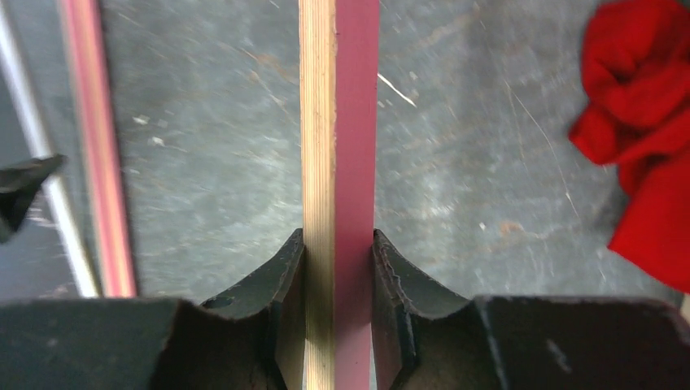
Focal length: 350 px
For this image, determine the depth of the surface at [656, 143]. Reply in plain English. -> In camera coordinates, the surface at [656, 143] has a depth of 24.3 cm.
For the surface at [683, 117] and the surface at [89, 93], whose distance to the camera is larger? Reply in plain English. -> Out of the surface at [683, 117] and the surface at [89, 93], the one further from the camera is the surface at [89, 93].
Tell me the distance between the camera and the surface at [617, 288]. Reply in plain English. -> Seen from the camera, the surface at [617, 288] lies at a depth of 30.3 cm.
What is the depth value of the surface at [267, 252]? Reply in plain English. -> In this image, the depth of the surface at [267, 252] is roughly 34.4 cm.
